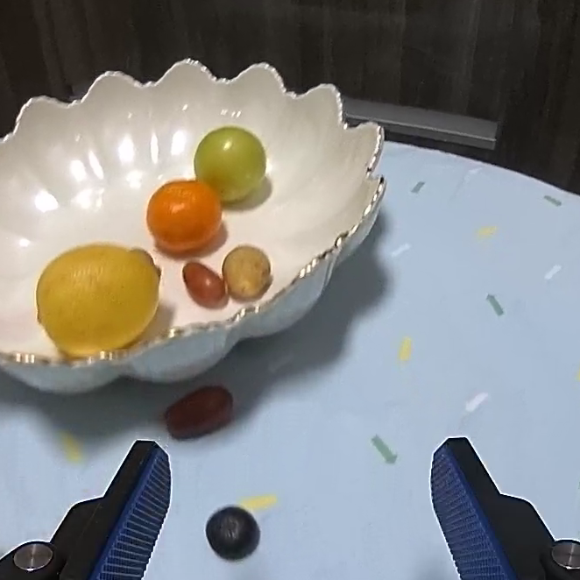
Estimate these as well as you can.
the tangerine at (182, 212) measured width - 0.044 m.
